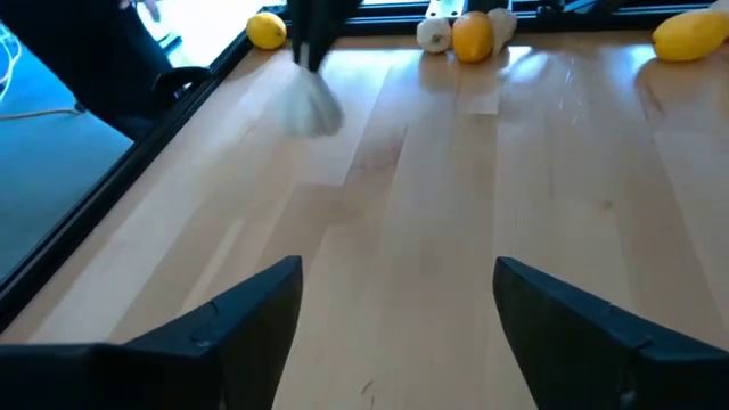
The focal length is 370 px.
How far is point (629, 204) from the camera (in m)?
0.30
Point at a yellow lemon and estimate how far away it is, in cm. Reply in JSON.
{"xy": [472, 26], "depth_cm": 44.8}
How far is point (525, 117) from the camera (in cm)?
38.6
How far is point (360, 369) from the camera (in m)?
0.25
